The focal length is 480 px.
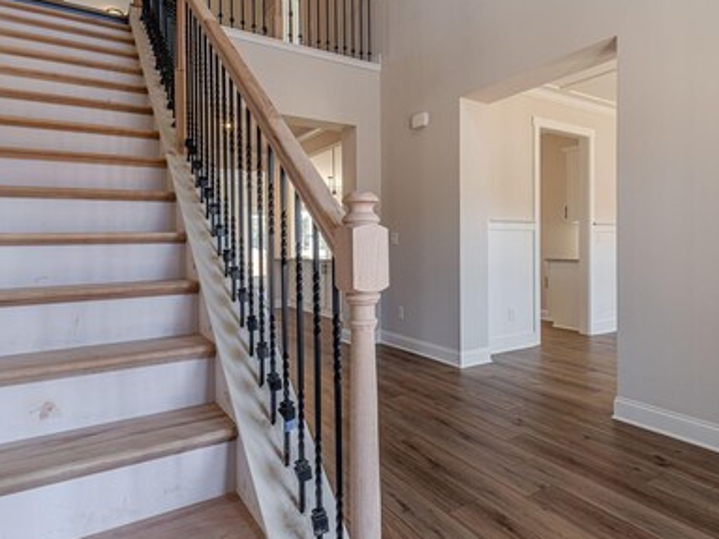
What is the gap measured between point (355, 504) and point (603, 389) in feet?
9.09

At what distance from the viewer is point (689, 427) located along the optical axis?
7.58ft

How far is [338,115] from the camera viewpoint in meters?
4.38

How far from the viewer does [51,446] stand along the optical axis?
1.29m

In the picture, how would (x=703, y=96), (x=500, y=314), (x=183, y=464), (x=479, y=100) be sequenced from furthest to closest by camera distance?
(x=500, y=314)
(x=479, y=100)
(x=703, y=96)
(x=183, y=464)

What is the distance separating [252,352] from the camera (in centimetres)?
156

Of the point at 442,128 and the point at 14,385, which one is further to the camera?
the point at 442,128

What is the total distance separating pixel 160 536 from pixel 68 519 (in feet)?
0.68

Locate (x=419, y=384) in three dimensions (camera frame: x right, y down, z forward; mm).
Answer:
(448, 797, 3415)

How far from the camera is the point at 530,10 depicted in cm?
297

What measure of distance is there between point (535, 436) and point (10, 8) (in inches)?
178

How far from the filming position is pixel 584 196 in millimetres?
5093

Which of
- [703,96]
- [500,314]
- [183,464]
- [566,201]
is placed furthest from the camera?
[566,201]

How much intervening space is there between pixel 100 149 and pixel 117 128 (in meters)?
0.13

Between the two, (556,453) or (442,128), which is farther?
(442,128)

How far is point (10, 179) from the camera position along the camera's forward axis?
2.10m

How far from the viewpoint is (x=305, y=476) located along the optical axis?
1.21 m

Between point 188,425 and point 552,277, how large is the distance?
16.8ft

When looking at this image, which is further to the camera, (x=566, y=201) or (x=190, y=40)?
(x=566, y=201)

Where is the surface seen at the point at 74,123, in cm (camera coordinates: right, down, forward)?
(-134, -71, 238)

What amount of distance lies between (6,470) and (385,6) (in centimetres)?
456

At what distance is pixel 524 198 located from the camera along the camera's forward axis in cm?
441

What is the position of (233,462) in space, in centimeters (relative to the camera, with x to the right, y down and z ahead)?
(-33, 52, 137)
